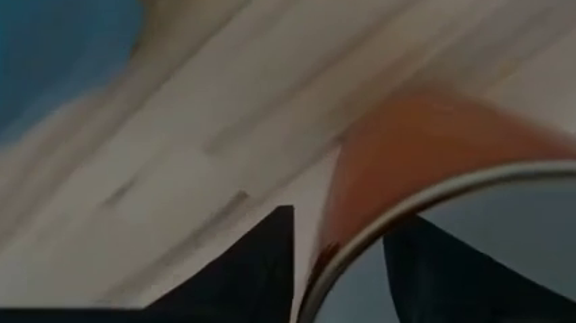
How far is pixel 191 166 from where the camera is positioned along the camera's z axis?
0.682 ft

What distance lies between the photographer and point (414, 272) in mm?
85

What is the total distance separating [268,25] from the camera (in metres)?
0.182

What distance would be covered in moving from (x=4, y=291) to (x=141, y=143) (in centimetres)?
12.3

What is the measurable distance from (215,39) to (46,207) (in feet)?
0.402

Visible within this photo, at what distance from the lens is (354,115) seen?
0.192m

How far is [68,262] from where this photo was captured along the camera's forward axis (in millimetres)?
234

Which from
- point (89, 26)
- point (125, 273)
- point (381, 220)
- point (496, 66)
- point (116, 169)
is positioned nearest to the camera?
point (381, 220)

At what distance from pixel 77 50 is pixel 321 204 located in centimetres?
12.2

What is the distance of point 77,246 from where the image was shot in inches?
9.07

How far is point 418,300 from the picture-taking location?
83mm

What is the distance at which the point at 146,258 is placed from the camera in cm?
22.9

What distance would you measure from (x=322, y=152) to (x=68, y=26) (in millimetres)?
113

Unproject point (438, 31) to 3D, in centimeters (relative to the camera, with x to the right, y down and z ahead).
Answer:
(6.2, -5.3, 17.6)

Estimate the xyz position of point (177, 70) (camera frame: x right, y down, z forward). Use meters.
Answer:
(-0.048, -0.040, 0.192)

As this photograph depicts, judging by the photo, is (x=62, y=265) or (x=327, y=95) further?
(x=62, y=265)

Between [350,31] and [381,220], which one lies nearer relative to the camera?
[381,220]
